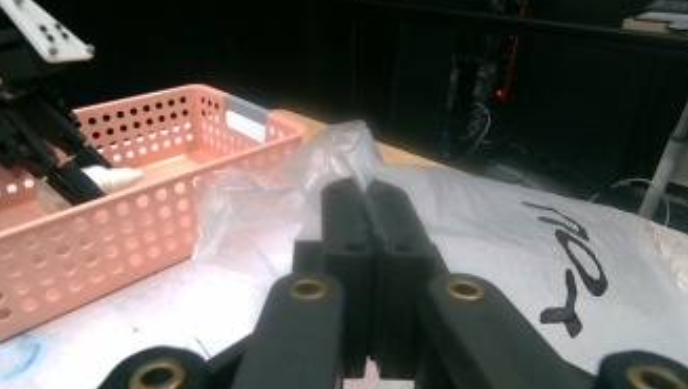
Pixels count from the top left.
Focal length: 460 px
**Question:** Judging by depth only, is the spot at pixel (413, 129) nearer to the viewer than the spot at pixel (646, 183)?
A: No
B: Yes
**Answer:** A

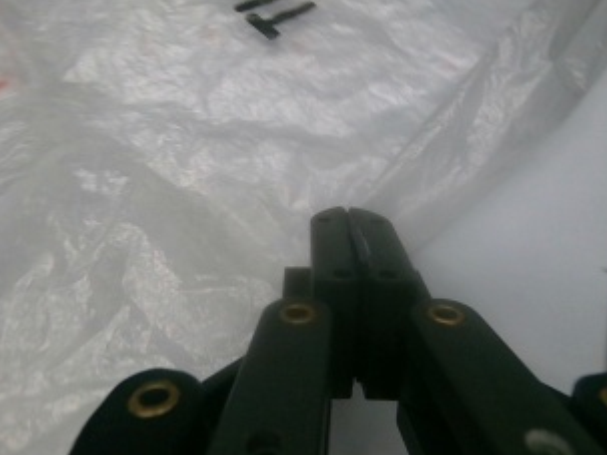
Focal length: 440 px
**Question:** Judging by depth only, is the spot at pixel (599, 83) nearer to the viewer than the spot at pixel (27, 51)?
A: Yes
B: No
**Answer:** A

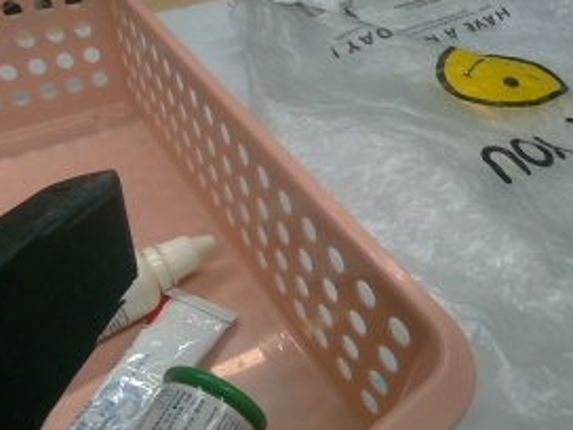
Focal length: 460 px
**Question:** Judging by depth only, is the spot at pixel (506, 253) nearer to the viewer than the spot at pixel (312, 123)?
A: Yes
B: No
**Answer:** A

